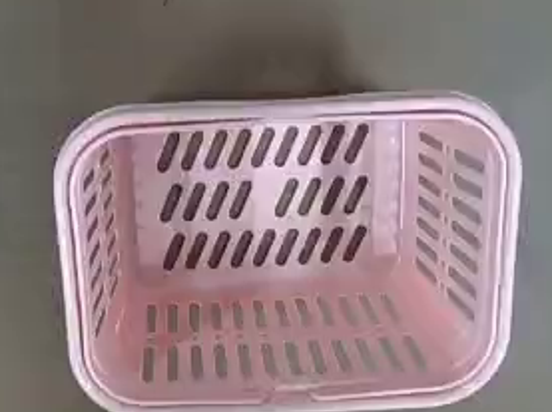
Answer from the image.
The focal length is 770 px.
How long do you think the emptied small pink basket is? Answer in a sentence. -> It's 271 millimeters long.
Can you tell how far the emptied small pink basket is from the camera? Tell me briefly. -> Approximately 621 millimeters.
